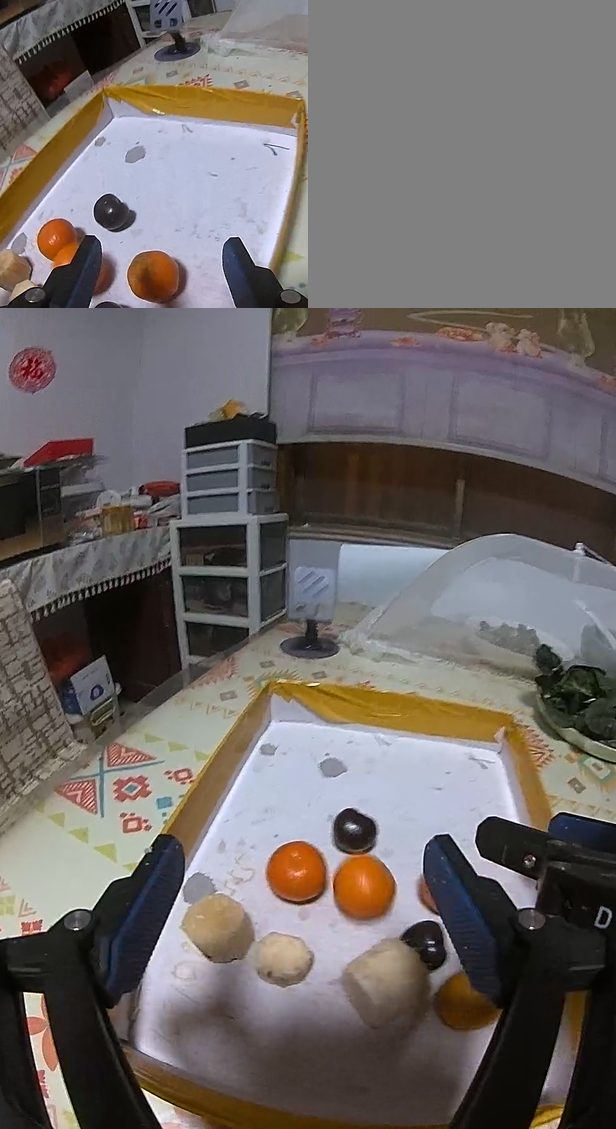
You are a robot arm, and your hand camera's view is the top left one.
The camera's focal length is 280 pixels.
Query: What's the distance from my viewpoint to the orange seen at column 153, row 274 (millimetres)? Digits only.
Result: 156
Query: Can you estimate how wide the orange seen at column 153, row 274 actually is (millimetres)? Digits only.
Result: 32
